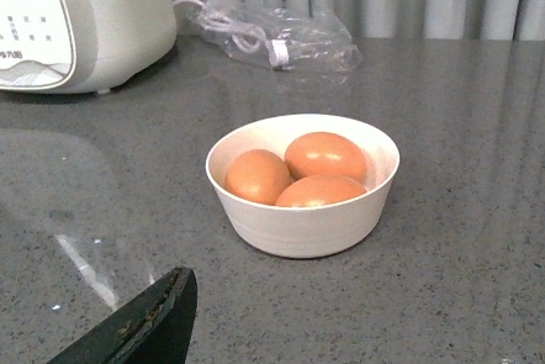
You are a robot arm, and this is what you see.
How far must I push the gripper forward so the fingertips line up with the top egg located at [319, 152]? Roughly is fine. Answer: 8 inches.
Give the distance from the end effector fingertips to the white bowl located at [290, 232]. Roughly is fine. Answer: 7 inches.
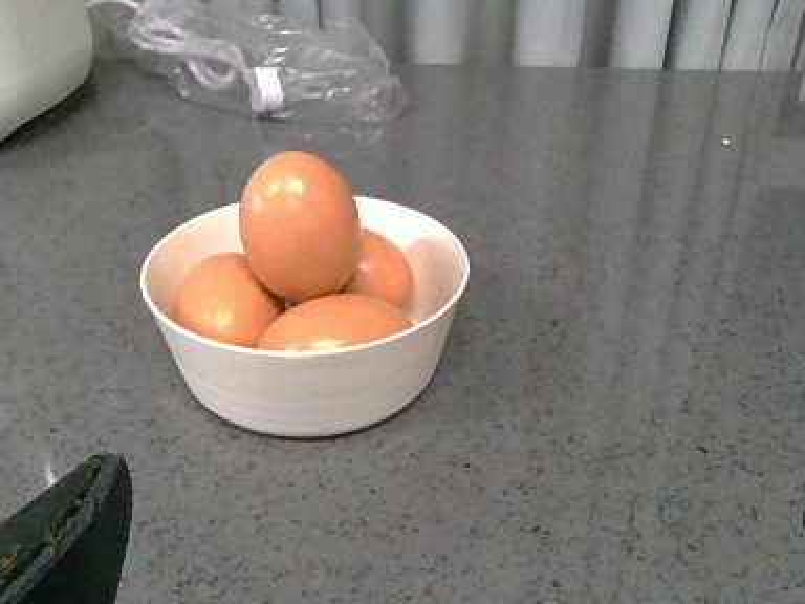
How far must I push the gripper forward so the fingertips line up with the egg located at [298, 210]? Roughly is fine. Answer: 7 inches.
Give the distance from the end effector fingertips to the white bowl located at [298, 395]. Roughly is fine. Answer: 7 inches.
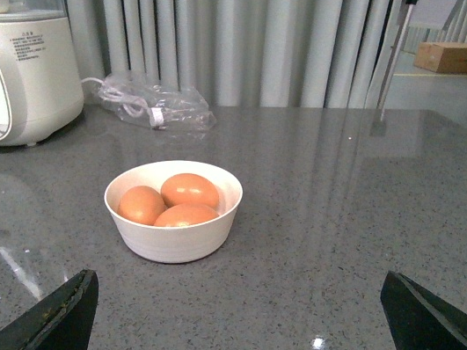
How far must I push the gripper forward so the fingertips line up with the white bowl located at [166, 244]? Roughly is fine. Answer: 6 inches.
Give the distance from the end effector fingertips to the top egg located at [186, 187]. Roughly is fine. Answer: 9 inches.
